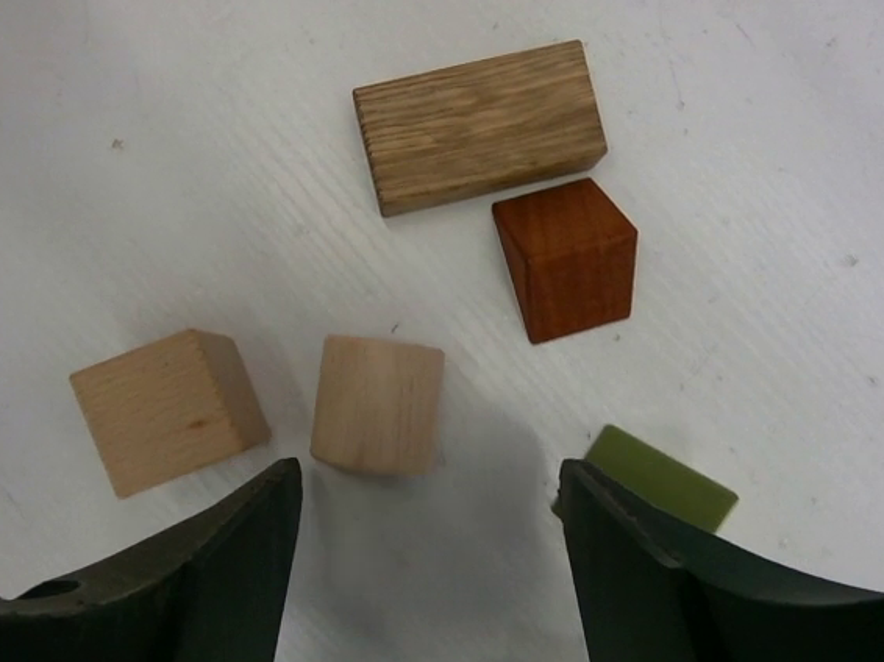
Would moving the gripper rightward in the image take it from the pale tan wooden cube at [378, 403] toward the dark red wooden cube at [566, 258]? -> yes
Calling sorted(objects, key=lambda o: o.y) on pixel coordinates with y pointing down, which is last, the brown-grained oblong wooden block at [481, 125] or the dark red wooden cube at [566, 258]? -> the dark red wooden cube
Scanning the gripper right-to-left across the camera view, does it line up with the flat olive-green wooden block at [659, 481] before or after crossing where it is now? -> before
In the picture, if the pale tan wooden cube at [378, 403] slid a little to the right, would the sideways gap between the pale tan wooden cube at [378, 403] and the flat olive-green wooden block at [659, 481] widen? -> no
